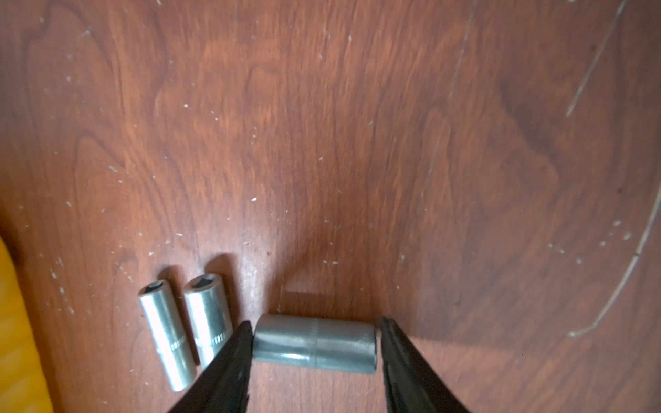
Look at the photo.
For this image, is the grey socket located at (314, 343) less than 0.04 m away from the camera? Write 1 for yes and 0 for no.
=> 0
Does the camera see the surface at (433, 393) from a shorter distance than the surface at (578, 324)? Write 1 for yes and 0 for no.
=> 1
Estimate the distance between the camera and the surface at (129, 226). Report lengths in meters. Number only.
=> 0.101
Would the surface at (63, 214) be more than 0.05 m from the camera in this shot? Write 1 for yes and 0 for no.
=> 1
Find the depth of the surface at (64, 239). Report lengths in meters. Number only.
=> 0.107
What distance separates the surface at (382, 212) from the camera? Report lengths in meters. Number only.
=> 0.087
